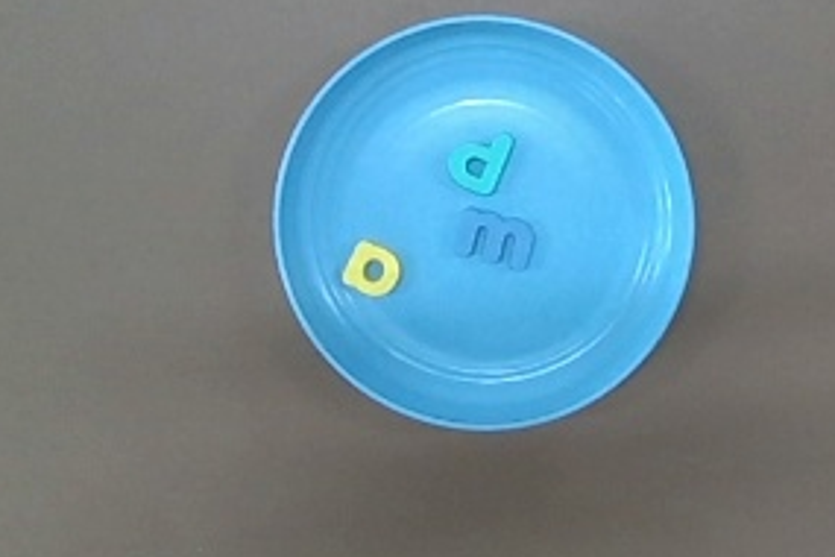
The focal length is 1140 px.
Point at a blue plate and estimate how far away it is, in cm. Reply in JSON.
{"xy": [549, 347], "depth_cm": 56.0}
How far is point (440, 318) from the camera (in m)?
0.558
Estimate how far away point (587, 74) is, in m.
0.533
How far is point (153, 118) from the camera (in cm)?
54.8
